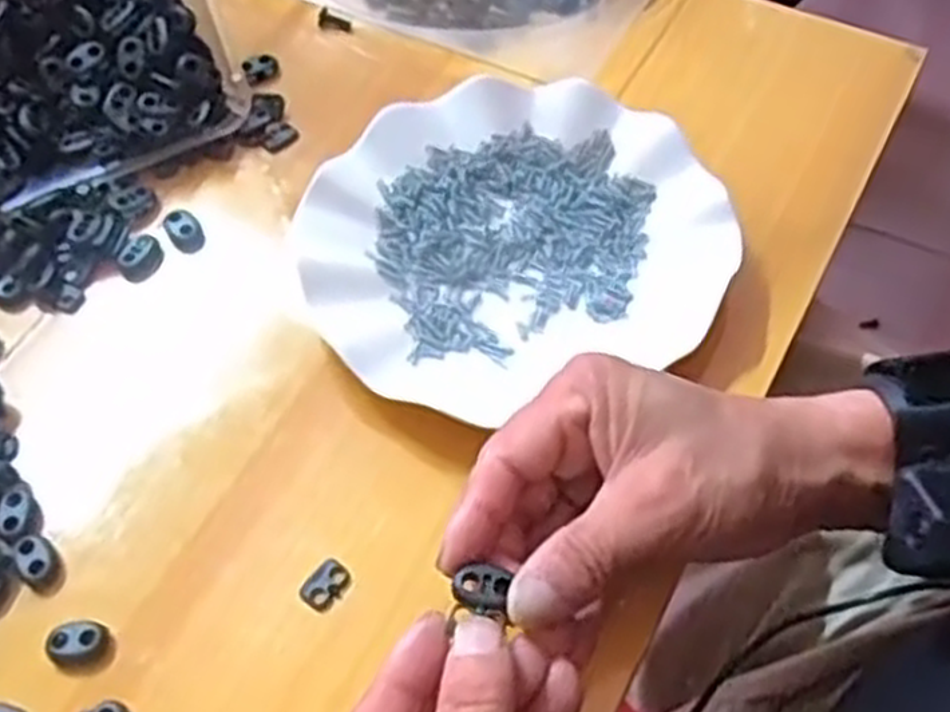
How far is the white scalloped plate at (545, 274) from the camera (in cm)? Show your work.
Opposite edges: (290, 251), (743, 251)
Actual size: about 20.2 cm
Size in the image = 743 - 290 = 453 px
Focal length: about 1040 px
Distance = focal length * actual size / size in the image = 1040 * 20.2 / 453 = 46.4 cm
